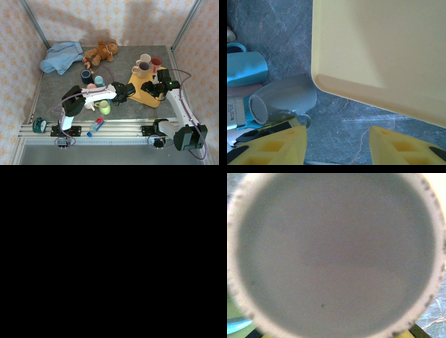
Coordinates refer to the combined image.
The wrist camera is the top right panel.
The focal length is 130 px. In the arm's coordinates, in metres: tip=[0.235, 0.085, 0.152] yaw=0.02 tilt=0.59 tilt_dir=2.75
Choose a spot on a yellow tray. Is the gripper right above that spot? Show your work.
Yellow tray: pixel (381, 51)
Where the gripper would land: (384, 87)
Offset right in the picture ≈ -0.008 m
Offset up in the picture ≈ 0.053 m
Picture right, in the arm's axes = (cos(yaw), sin(yaw)) = (cos(0.02), sin(0.02)) = (1.000, 0.020)
Picture up, in the arm's axes = (-sin(yaw), cos(yaw)) = (-0.020, 1.000)
Move = offset right × picture right + offset up × picture up = -0.008 × (1.000, 0.020) + 0.053 × (-0.020, 1.000) = (-0.009, 0.053) m
Target = tip + move = (0.235, 0.085) + (-0.009, 0.053) = (0.226, 0.138) m
Length of the move = √((-0.009)² + 0.053²) = 0.054 m
Lined up (within 0.02 m)? 0.054 ≥ 0.02, so no
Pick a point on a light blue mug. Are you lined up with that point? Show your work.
Light blue mug: pixel (245, 68)
Where the gripper would land: (384, 87)
Offset right in the picture ≈ -0.297 m
Offset up in the picture ≈ 0.016 m
Picture right, in the arm's axes = (cos(yaw), sin(yaw)) = (cos(0.02), sin(0.02)) = (1.000, 0.020)
Picture up, in the arm's axes = (-sin(yaw), cos(yaw)) = (-0.020, 1.000)
Move = offset right × picture right + offset up × picture up = -0.297 × (1.000, 0.020) + 0.016 × (-0.020, 1.000) = (-0.297, 0.010) m
Target = tip + move = (0.235, 0.085) + (-0.297, 0.010) = (-0.062, 0.095) m
Length of the move = √((-0.297)² + 0.010²) = 0.297 m
Lined up (within 0.02 m)? 0.297 ≥ 0.02, so no
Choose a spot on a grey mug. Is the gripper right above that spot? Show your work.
Grey mug: pixel (285, 98)
Where the gripper would land: (384, 87)
Offset right in the picture ≈ -0.145 m
Offset up in the picture ≈ -0.023 m
Picture right, in the arm's axes = (cos(yaw), sin(yaw)) = (cos(0.02), sin(0.02)) = (1.000, 0.020)
Picture up, in the arm's axes = (-sin(yaw), cos(yaw)) = (-0.020, 1.000)
Move = offset right × picture right + offset up × picture up = -0.145 × (1.000, 0.020) + (-0.023) × (-0.020, 1.000) = (-0.145, -0.026) m
Target = tip + move = (0.235, 0.085) + (-0.145, -0.026) = (0.090, 0.059) m
Length of the move = √((-0.145)² + (-0.026)²) = 0.147 m
Lined up (within 0.02 m)? 0.147 ≥ 0.02, so no
